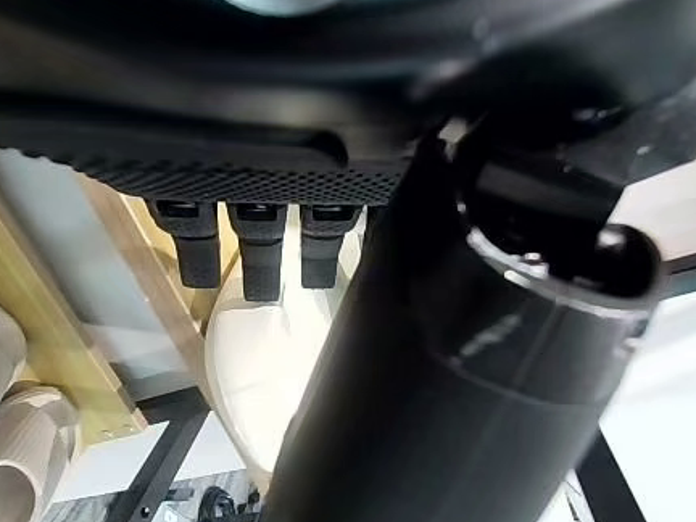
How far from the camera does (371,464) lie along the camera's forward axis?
54mm

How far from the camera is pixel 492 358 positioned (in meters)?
0.047

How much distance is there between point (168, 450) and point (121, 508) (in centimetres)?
6.7

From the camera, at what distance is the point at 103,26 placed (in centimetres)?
4.3

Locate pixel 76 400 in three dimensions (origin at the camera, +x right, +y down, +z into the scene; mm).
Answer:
(-279, 143, 473)

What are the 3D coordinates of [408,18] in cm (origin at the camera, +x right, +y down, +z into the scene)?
(0.5, -2.1, 4.5)

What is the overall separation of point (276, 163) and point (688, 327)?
54.6 centimetres

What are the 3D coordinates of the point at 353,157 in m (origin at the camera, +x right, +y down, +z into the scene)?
(0.001, -0.013, 0.062)

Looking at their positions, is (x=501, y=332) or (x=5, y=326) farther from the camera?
(x=5, y=326)

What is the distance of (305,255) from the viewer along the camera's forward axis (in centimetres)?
15.4

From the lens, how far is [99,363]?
18.11 inches

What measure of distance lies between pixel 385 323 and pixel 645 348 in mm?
540

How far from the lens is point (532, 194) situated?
0.167ft

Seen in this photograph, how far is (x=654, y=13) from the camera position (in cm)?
4.6

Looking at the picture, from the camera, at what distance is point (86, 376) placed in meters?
0.461

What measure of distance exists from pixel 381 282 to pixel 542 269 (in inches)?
0.63

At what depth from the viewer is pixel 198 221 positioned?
134 mm

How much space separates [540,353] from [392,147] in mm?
29

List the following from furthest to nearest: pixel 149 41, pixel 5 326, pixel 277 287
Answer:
1. pixel 5 326
2. pixel 277 287
3. pixel 149 41

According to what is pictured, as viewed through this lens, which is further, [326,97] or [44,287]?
[44,287]

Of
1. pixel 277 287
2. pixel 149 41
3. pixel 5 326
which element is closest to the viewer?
pixel 149 41

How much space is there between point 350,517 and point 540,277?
0.035 meters

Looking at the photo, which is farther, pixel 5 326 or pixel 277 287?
pixel 5 326
